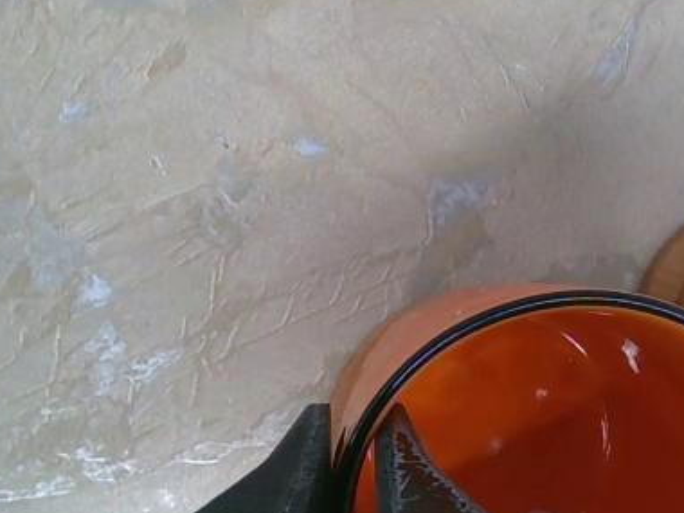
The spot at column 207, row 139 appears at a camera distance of 21.7 centimetres.
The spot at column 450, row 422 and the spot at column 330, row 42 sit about 12.1 centimetres from each other.
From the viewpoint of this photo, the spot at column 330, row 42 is 22.0 centimetres away.
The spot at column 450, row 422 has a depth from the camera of 20.0 centimetres.
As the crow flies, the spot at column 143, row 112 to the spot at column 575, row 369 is 14.8 centimetres.
